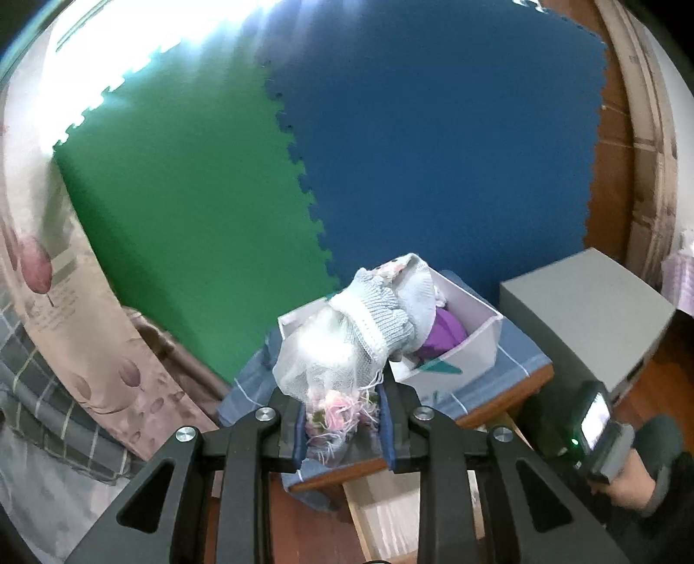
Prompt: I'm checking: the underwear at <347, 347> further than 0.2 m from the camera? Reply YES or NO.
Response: NO.

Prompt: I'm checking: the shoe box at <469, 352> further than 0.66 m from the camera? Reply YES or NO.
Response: NO.

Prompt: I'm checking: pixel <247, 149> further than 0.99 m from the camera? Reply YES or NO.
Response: NO.

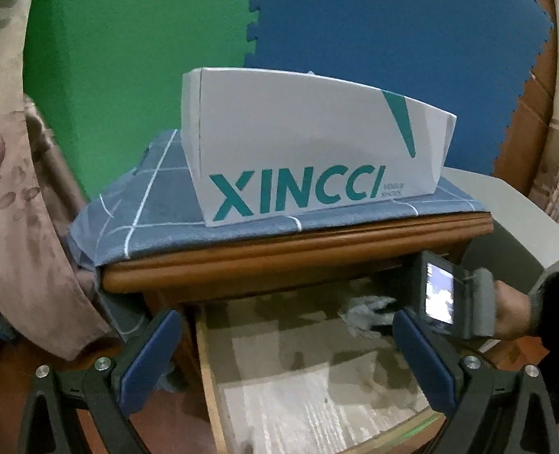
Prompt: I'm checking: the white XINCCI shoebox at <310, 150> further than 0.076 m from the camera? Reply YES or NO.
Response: YES.

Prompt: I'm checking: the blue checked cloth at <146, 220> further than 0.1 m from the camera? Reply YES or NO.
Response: YES.

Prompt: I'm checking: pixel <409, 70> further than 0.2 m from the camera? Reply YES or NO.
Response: YES.

